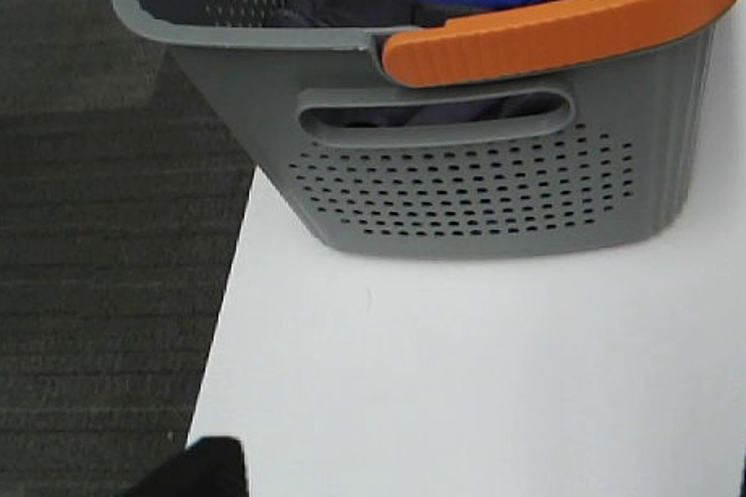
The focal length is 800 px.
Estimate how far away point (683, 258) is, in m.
0.45
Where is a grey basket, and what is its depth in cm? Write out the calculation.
Pixel: (586, 174)
Endpoints: (174, 54), (687, 175)
Size in the image = sqrt((687 - 174)^2 + (175 - 54)^2) = 527 px
Real size: about 24.8 cm
Distance from the camera = focal length * real size / size in the image = 800 * 24.8 / 527 = 37.6 cm
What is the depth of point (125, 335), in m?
1.36
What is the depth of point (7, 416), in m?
1.32
